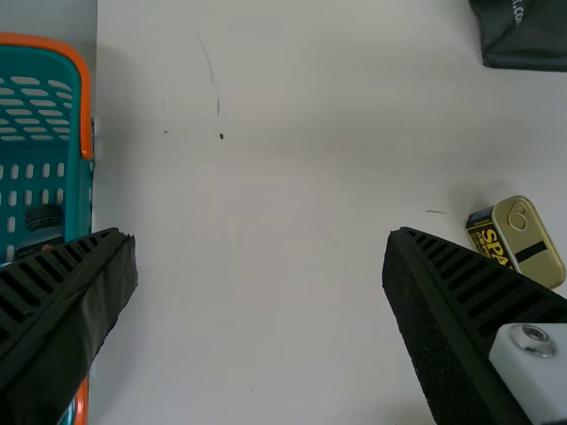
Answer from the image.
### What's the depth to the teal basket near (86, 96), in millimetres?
294 mm

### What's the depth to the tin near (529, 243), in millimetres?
351 mm

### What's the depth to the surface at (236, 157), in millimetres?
371 mm

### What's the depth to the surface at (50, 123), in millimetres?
422 mm

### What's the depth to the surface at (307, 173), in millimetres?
382 mm

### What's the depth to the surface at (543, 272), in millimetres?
347 mm

